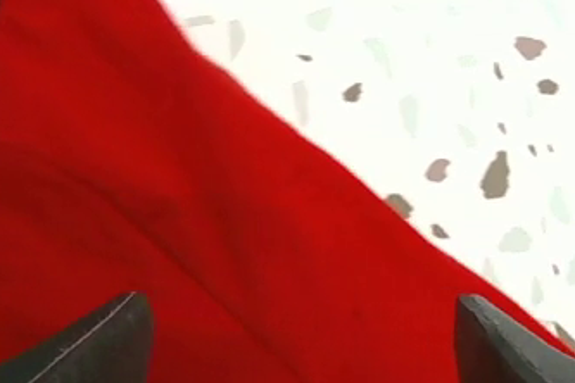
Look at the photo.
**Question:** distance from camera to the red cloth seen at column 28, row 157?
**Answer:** 19.2 centimeters

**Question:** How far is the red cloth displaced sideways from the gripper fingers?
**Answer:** 8.0 centimeters to the left

